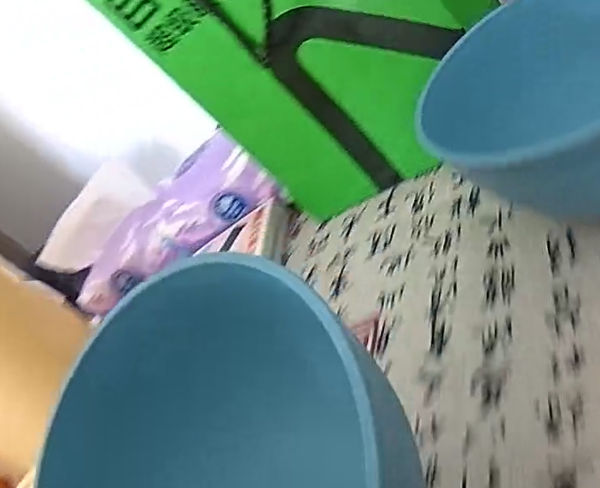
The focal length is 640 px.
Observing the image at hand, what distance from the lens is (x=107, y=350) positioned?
193 millimetres

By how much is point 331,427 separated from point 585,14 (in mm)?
236

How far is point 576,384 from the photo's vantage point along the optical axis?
0.21 meters

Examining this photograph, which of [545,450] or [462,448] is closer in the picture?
[545,450]

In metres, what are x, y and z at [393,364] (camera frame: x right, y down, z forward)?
(0.044, 0.057, 0.294)

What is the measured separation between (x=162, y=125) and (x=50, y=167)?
88.2cm

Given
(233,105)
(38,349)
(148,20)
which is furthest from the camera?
(38,349)

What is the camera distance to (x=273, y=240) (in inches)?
17.96

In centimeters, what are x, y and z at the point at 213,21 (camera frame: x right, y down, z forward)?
(-5.2, -13.0, 35.3)

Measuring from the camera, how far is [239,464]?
195 millimetres

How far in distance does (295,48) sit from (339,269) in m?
0.14

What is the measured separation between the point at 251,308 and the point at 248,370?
0.02 meters

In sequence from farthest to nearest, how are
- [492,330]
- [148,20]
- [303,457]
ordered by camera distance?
[148,20] → [492,330] → [303,457]

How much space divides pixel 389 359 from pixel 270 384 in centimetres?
12.0

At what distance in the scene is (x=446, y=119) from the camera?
0.939ft

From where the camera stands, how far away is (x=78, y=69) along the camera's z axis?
9.907 feet

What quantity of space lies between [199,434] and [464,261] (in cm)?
16.5

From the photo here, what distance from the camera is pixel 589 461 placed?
0.19 meters

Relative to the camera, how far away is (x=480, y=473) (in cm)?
21.8

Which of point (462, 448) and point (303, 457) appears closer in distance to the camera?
point (303, 457)

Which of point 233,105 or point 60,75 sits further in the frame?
point 60,75

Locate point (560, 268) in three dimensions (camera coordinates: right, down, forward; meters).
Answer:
(0.111, 0.008, 0.256)

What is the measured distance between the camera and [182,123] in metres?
3.15
